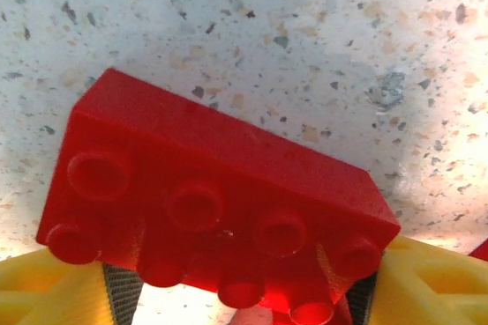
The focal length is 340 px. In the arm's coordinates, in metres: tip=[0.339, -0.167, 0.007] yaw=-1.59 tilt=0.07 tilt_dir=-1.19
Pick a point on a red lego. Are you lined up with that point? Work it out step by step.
Red lego: at (172, 191)
Going straight down, the gripper lands at: (241, 242)
Error right in the image ≈ -0.013 m
Error up in the image ≈ 0.035 m
Image right, in the arm's axes = (cos(yaw), sin(yaw)) = (cos(-1.59), sin(-1.59)) = (-0.019, -1.000)
Image up, in the arm's axes = (-sin(yaw), cos(yaw)) = (1.000, -0.019)
Move = error right × image right + error up × image up = -0.013 × (-0.019, -1.000) + 0.035 × (1.000, -0.019) = (0.035, 0.012) m
Target = tip + move = (0.339, -0.167) + (0.035, 0.012) = (0.374, -0.155) m
Distance to move = √(0.035² + 0.012²) = 0.037 m
Lined up (within 0.02 m)? 0.037 ≥ 0.02, so no
